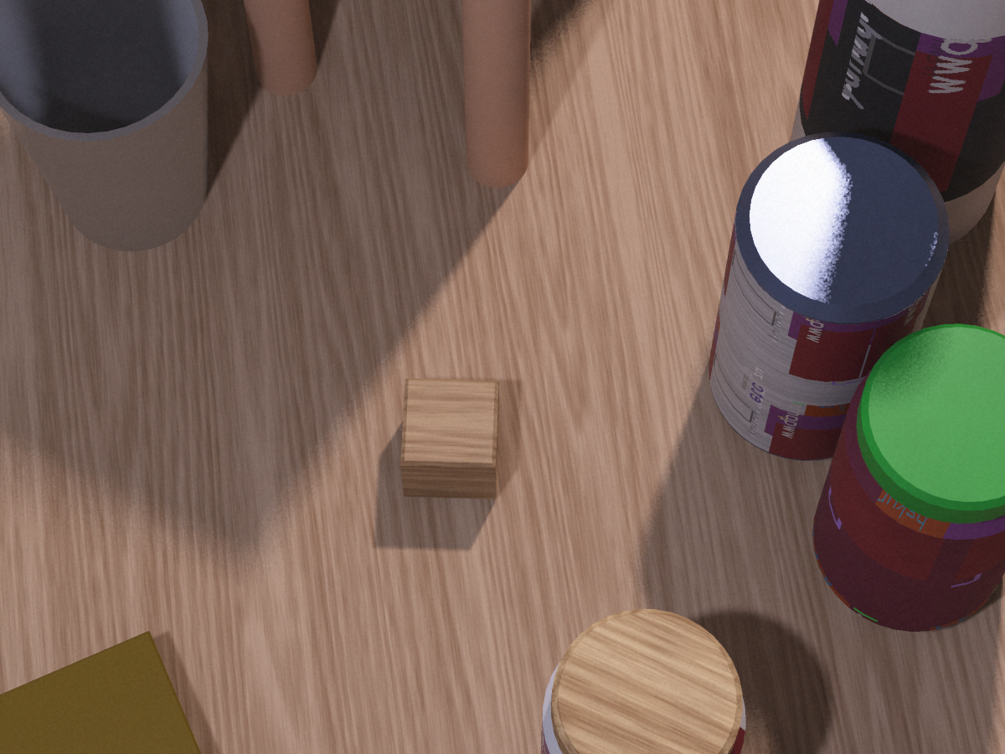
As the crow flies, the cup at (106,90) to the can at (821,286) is 284 millimetres.
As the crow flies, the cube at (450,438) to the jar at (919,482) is 172 millimetres.
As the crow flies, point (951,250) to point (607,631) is 239 millimetres.
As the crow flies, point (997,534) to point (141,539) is 291 millimetres.
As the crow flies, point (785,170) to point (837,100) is 64 millimetres.
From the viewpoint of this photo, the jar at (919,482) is 761 millimetres away.
